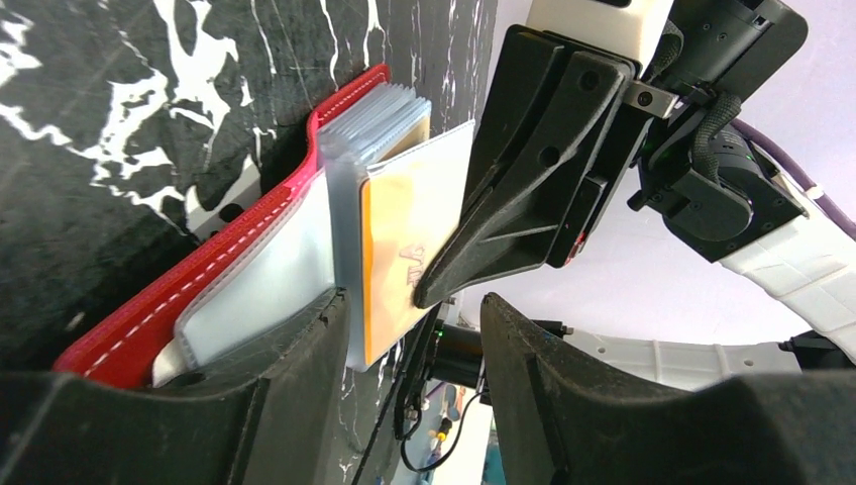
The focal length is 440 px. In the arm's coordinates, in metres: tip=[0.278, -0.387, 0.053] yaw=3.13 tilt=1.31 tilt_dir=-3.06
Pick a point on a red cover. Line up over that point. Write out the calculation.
Red cover: at (111, 356)
Spot straight below the gripper: (373, 290)
Gap right in the picture ≈ -0.065 m
Gap up in the picture ≈ 0.054 m (measured parallel to the ground, though from here the point appears below the landing spot)
Picture right, in the arm's axes = (cos(yaw), sin(yaw)) = (cos(3.13), sin(3.13)) = (-1.000, 0.012)
Picture up, in the arm's axes = (-sin(yaw), cos(yaw)) = (-0.012, -1.000)
Move = gap right * picture right + gap up * picture up = -0.065 * (-1.000, 0.012) + 0.054 * (-0.012, -1.000) = (0.064, -0.055) m
New position = tip + move = (0.278, -0.387) + (0.064, -0.055) = (0.342, -0.442) m
Length of the move = sqrt(0.064^2 + (-0.055)^2) = 0.084 m
Already lined up (within 0.02 m)? 0.084 >= 0.02, so no
